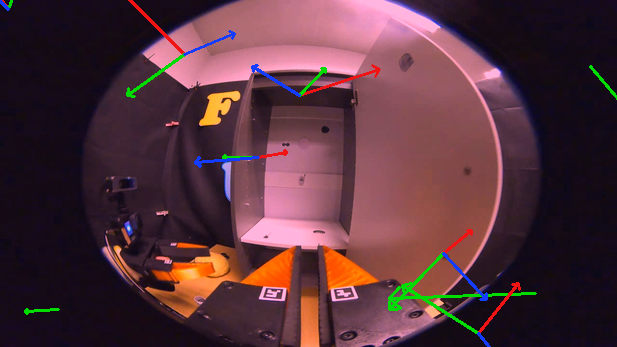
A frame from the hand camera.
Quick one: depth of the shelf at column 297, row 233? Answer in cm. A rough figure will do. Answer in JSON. {"result_cm": 50}
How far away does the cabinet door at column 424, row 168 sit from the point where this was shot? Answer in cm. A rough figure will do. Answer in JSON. {"result_cm": 16}
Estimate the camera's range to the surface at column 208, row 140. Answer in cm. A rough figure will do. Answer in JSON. {"result_cm": 89}
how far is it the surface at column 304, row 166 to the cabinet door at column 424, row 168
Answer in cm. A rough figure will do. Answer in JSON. {"result_cm": 57}
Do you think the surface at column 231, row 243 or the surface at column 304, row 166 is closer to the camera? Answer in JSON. {"result": "surface at column 304, row 166"}
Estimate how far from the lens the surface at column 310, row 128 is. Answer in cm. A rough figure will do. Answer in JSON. {"result_cm": 69}
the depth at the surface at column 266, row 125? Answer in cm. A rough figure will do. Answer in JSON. {"result_cm": 66}
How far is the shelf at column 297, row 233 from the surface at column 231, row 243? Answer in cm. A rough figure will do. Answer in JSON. {"result_cm": 77}
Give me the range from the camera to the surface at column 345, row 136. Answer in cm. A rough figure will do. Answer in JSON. {"result_cm": 64}
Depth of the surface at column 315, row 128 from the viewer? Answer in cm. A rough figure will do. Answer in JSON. {"result_cm": 69}
